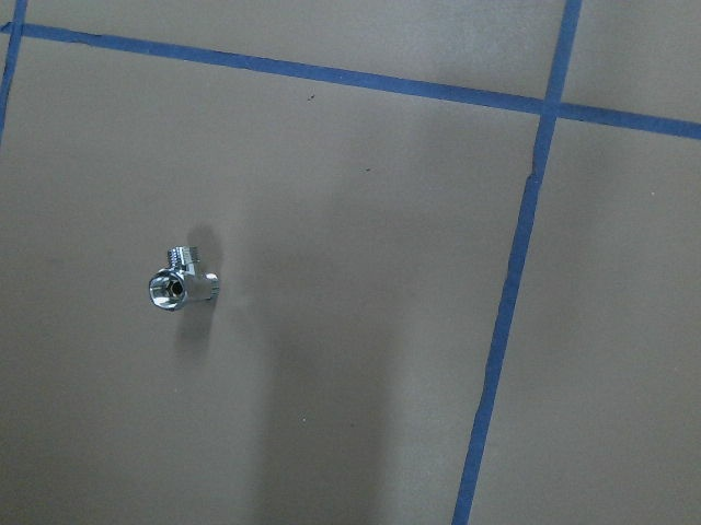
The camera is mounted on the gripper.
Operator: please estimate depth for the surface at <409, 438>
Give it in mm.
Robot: 345mm from the camera.
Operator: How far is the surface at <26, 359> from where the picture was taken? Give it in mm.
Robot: 389mm.
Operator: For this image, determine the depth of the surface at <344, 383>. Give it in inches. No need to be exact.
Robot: It's 14in away.
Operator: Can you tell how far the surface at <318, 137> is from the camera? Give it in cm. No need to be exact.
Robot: Estimated at 35cm.
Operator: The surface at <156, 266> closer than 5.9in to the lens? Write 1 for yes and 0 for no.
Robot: 0
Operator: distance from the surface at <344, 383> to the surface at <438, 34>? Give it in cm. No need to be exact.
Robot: Straight line: 25cm.
